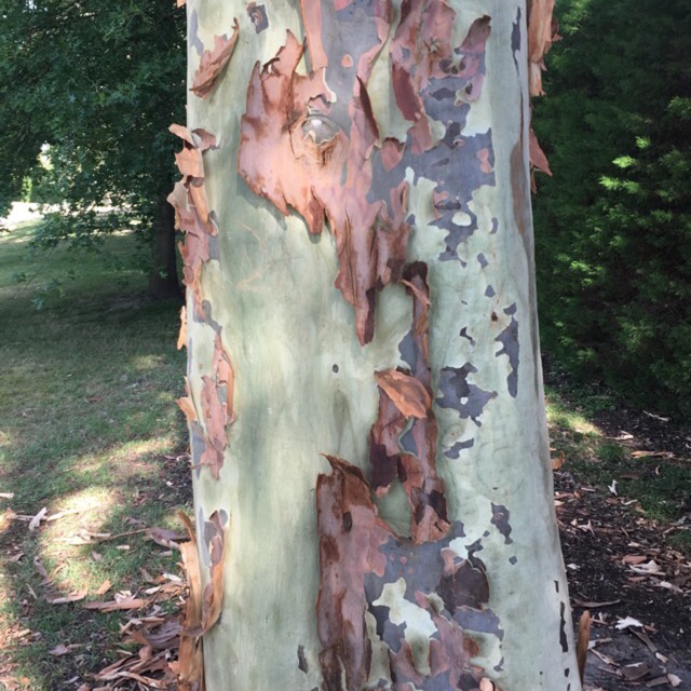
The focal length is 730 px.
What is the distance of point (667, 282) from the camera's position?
4.82m

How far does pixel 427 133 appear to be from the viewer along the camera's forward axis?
1.25 m

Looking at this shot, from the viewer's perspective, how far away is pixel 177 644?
2840 millimetres

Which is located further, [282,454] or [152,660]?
[152,660]

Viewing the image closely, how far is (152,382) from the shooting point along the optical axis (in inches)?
259

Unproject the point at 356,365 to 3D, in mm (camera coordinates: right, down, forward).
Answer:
(20, 36, 1298)

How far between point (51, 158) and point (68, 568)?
14.2 feet

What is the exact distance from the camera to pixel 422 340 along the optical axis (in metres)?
1.29

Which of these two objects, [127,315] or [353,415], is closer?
[353,415]

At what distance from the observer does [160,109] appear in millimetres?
6777

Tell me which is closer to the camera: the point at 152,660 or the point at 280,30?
the point at 280,30

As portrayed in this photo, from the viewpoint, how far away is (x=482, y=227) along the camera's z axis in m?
1.28

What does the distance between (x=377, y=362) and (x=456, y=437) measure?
20 cm

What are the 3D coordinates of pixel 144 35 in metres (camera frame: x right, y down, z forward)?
(-1.88, -2.91, 6.83)

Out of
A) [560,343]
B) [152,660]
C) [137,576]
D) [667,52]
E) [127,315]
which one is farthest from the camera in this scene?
[127,315]

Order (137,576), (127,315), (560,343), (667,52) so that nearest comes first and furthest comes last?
(137,576) < (667,52) < (560,343) < (127,315)

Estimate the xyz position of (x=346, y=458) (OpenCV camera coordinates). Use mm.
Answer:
(1, 204, 1322)

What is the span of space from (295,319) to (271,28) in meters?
0.51

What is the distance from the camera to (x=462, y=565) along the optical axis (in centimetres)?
131

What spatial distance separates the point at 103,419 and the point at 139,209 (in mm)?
2394

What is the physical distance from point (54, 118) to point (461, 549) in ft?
20.5

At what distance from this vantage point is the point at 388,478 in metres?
1.31

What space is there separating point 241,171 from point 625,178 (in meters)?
4.48
